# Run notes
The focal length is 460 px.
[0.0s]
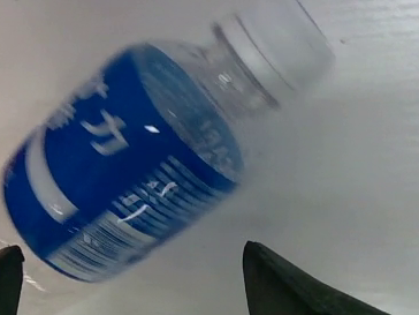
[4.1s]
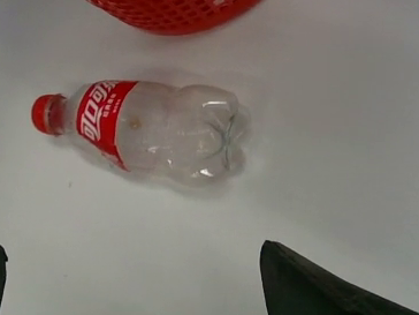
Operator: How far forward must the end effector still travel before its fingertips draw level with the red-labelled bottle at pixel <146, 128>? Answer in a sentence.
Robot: Ignoring sideways offset, the red-labelled bottle at pixel <146, 128> is ahead of the fingertips along the gripper's axis by 134 mm.
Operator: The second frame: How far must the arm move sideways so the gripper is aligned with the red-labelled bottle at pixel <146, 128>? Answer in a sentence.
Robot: In the left-right direction, the red-labelled bottle at pixel <146, 128> is displaced from the claw by 5 mm to the right.
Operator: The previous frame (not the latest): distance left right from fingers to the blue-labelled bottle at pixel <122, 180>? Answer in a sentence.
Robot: Seen from the wrist camera, the blue-labelled bottle at pixel <122, 180> is offset from the fingertips by 2 mm to the left.
